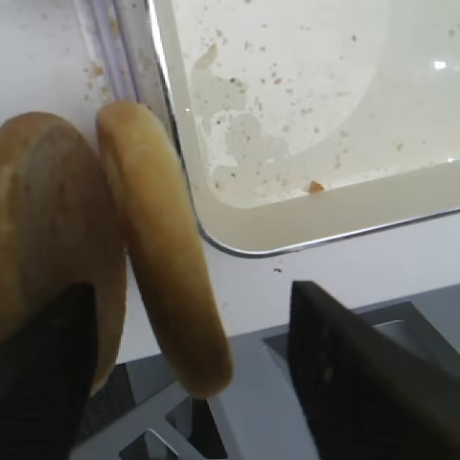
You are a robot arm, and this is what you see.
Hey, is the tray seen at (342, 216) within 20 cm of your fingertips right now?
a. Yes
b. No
a.

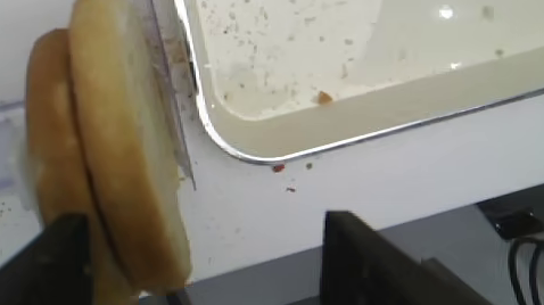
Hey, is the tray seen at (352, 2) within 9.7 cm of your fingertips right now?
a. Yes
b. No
b.

